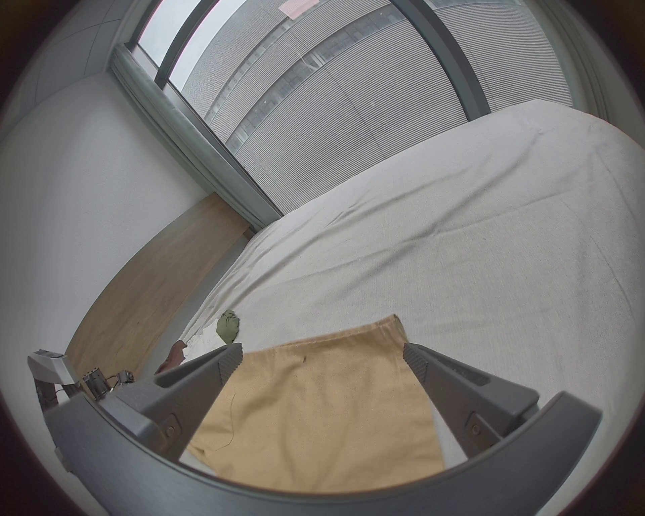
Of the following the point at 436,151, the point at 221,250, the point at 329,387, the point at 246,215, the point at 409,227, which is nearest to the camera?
the point at 329,387

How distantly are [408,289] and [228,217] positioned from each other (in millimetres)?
1313

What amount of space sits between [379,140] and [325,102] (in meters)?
0.356

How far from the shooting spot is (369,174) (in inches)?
27.38

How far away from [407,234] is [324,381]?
0.833 feet

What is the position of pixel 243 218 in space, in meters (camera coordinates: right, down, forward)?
(-0.614, -0.320, 1.281)

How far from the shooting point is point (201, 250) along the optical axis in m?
0.974

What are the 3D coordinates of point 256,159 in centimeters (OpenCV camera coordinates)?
(-44.4, -68.1, 104.9)

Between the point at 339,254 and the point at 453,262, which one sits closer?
the point at 453,262

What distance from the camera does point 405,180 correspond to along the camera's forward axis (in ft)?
1.397

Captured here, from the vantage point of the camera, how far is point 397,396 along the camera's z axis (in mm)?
127

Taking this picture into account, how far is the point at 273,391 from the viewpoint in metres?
0.198

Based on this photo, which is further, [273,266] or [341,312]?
[273,266]

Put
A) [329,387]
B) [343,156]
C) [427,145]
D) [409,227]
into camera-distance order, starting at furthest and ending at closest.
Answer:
[343,156] > [427,145] > [409,227] > [329,387]

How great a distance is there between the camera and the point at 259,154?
1.017 metres

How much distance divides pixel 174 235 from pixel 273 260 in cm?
79.0

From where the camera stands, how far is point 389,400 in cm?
12.8

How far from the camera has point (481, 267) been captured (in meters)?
0.155

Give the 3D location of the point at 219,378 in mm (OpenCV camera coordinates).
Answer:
(-48, 55, 64)

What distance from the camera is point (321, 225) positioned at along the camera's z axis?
558 mm

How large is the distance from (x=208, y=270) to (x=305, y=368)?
1029mm

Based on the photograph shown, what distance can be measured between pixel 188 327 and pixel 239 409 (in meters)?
0.756

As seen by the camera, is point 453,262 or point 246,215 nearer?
point 453,262
